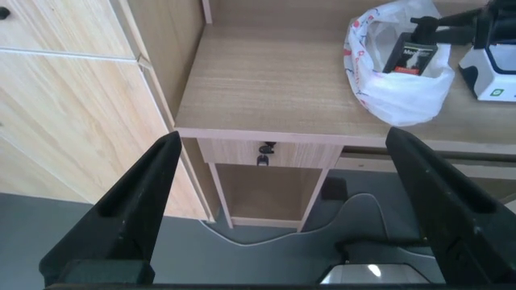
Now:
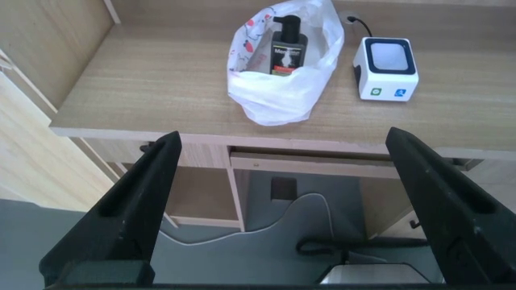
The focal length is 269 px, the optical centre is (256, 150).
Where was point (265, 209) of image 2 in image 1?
[318, 210]
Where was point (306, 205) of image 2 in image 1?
[358, 205]
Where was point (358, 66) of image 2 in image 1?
[471, 67]
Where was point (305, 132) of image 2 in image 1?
[432, 133]
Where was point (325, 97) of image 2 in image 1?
hidden
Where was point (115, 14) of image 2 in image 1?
[209, 13]
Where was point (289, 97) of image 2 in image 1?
[428, 98]
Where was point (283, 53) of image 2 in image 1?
[412, 54]
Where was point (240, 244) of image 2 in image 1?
[297, 244]
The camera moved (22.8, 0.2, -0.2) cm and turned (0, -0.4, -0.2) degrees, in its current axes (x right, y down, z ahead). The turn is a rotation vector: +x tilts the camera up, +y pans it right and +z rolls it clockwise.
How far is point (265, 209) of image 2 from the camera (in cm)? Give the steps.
In image 1: (318, 210)
Lens distortion: small
With the camera's turn undone = (318, 210) rotated by (0, 0.4, 0.2) degrees = (320, 210)
Disparity in x = 320 − 265 = 55 px
Pixels from centre = 320 − 256 = 64 px
Depth = (focal length × move right − pixels from centre × move ahead) / disparity = (269 × 22.8 − 64 × (-0.2)) / 55 = (6133.2 − (-12.8)) / 55 = 6146 / 55 = 111.7 cm
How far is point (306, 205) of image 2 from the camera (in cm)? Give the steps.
In image 1: (358, 205)
Lens distortion: small
With the camera's turn undone = (358, 205) rotated by (0, 0.4, 0.2) degrees = (360, 206)
Disparity in x = 360 − 306 = 54 px
Pixels from centre = 360 − 256 = 104 px
Depth = (focal length × move right − pixels from centre × move ahead) / disparity = (269 × 22.8 − 104 × (-0.2)) / 54 = (6133.2 − (-20.8)) / 54 = 6154 / 54 = 114.0 cm
